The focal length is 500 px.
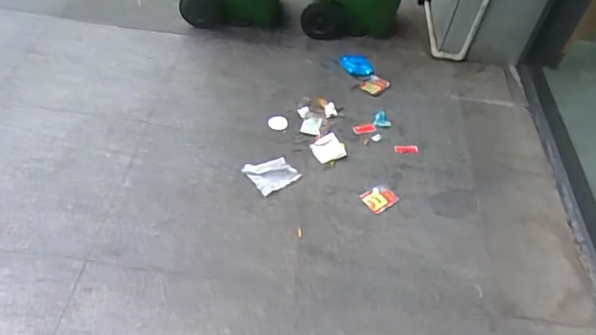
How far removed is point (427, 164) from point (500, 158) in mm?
263

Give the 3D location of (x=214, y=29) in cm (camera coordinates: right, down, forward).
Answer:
(-31.8, -52.9, 191.3)

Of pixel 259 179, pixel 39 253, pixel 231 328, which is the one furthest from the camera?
pixel 259 179

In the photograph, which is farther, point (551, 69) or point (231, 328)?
point (551, 69)

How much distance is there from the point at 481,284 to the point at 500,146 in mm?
566

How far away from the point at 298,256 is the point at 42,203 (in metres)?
0.787

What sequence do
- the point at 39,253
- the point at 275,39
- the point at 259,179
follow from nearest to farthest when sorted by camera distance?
the point at 39,253
the point at 259,179
the point at 275,39

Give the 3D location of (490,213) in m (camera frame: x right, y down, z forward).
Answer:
(0.611, 0.145, 1.587)

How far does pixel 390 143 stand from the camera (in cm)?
174.7

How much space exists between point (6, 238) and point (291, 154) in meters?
0.887

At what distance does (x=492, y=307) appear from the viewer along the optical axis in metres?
1.390

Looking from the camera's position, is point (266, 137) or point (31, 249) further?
point (266, 137)

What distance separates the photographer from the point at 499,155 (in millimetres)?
1742

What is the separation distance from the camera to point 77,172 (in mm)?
1545

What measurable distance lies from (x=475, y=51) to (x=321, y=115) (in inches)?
33.78

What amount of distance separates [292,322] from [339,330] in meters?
0.124

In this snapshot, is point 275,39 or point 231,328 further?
point 275,39

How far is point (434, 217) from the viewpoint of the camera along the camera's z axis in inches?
62.09

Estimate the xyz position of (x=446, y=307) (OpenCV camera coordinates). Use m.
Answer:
(0.409, 0.384, 1.375)

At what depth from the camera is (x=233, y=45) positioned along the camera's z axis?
6.268 ft

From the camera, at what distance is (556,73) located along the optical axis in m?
2.002

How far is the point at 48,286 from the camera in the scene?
1.351 metres

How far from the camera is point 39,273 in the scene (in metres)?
1.375
